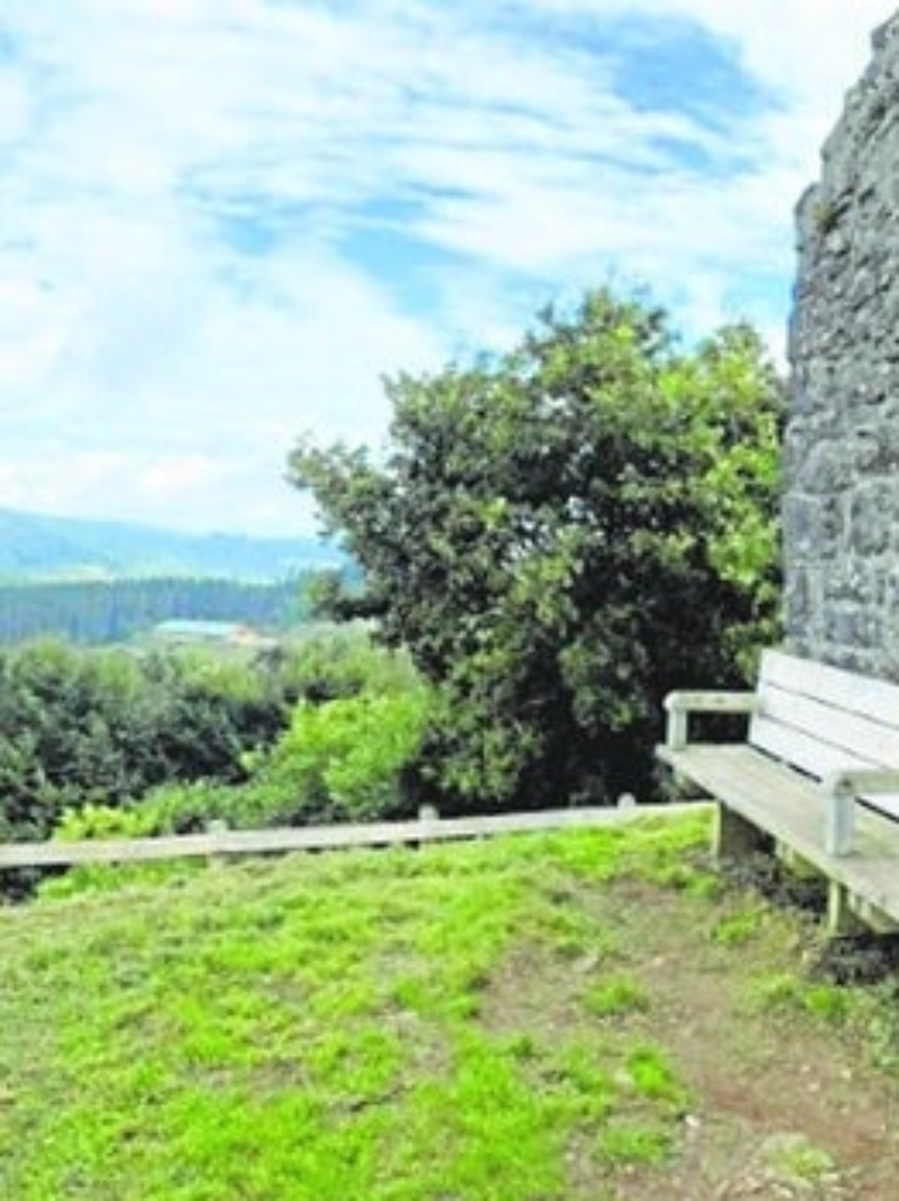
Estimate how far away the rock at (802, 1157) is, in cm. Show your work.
Endpoints: (759, 1148), (840, 1178)
Physical size ≈ 28.4 cm
Apparent size = √((840 - 759)² + (1178 - 1148)²) = 86 px
Focal length ≈ 1520 px
Distance = focal length · physical size / apparent size = 1520 · 28.4 / 86 = 502.0 cm
